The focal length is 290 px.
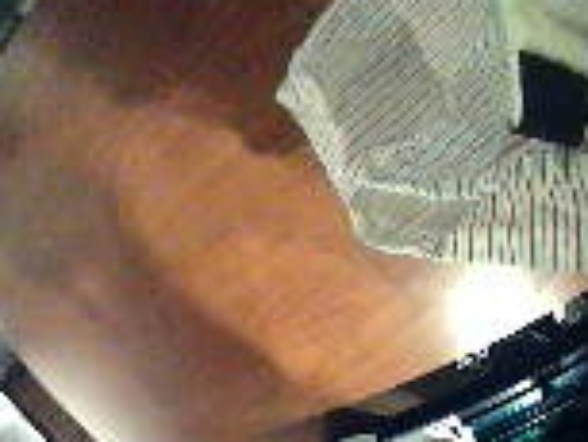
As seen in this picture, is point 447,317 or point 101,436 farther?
point 101,436

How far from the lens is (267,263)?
0.258 meters

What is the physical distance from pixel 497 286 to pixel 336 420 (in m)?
1.274

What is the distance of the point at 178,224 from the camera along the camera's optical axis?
26.4 cm

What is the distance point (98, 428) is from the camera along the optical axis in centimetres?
34.6

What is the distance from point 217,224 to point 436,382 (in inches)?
45.23

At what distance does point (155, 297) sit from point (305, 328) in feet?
0.538

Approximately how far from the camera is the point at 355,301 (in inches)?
9.87

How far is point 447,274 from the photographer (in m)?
0.236

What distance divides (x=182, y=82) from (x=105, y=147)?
10.0 cm

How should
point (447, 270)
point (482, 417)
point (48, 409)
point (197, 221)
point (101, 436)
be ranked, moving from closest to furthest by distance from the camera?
1. point (447, 270)
2. point (197, 221)
3. point (482, 417)
4. point (101, 436)
5. point (48, 409)

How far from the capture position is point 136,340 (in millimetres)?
295

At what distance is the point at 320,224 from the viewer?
24.6 centimetres

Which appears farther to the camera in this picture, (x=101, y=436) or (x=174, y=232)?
(x=101, y=436)

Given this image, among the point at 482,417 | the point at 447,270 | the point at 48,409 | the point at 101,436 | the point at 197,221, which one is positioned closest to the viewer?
the point at 447,270

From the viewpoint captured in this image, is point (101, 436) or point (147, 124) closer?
point (147, 124)

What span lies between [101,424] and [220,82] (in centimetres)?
54.1

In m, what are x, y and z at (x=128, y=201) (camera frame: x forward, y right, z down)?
(0.267, -0.159, -0.029)

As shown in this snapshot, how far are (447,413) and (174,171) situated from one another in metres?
0.433

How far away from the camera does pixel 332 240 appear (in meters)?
0.247

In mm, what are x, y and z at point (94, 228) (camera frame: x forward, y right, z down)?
(277, -213, -7)

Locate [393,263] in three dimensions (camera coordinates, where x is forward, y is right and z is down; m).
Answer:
(0.241, 0.084, 0.032)

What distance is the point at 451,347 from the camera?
242 mm
